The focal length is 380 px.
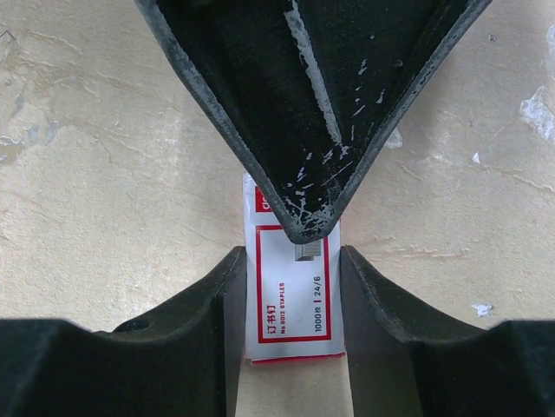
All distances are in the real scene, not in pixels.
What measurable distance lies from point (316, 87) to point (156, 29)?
3.5 centimetres

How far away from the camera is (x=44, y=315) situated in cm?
15.7

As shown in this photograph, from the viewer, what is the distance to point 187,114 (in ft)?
0.54

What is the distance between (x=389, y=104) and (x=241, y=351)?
8.8 centimetres

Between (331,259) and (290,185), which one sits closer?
(290,185)

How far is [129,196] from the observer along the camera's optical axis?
0.528 ft

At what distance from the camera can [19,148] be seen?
0.17 m

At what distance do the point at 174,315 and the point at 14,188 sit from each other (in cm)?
12.4

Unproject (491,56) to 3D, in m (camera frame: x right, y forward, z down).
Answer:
(0.095, 0.161, -0.067)

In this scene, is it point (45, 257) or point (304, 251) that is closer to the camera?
point (304, 251)

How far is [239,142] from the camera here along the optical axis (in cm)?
8.8

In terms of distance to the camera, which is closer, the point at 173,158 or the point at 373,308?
the point at 373,308

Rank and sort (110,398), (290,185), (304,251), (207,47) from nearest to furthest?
(110,398) < (207,47) < (290,185) < (304,251)

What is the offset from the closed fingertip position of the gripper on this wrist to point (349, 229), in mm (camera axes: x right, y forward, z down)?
(23, 7, -9)

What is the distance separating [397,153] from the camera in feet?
0.52

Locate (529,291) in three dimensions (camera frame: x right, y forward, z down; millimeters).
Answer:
(106, 151, 35)

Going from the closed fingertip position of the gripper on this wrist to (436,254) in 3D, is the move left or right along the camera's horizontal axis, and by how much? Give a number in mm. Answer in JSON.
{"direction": "right", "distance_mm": 60}

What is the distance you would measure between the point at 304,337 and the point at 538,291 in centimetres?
10.1

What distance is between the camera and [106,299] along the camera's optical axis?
0.16 metres

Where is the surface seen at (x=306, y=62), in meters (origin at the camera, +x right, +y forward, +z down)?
(0.006, 0.080, -0.031)

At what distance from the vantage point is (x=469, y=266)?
0.15 metres

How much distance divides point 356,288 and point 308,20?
6.6 centimetres

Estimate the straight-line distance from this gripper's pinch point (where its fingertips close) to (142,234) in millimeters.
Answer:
64

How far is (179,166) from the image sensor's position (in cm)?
16.1

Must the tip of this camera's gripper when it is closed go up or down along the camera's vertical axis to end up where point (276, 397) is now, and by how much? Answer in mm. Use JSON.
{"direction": "down", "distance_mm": 59}

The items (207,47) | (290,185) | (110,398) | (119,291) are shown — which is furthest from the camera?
(119,291)
